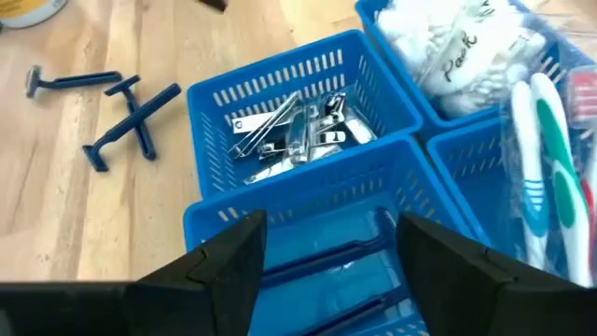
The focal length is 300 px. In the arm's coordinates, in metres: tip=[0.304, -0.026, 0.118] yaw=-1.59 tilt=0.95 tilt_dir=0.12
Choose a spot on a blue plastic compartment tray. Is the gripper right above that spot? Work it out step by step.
Blue plastic compartment tray: pixel (320, 203)
Where the gripper would land: (348, 287)
Offset right in the image ≈ -0.014 m
Offset up in the image ≈ 0.054 m
Image right, in the arm's axes = (cos(yaw), sin(yaw)) = (cos(-1.59), sin(-1.59)) = (-0.019, -1.000)
Image up, in the arm's axes = (-sin(yaw), cos(yaw)) = (1.000, -0.019)
Move = offset right × image right + offset up × image up = -0.014 × (-0.019, -1.000) + 0.054 × (1.000, -0.019) = (0.054, 0.013) m
New position = tip + move = (0.304, -0.026) + (0.054, 0.013) = (0.358, -0.013) m
Length of the move = √(0.054² + 0.013²) = 0.056 m
Lined up (within 0.02 m)? 0.056 ≥ 0.02, so no
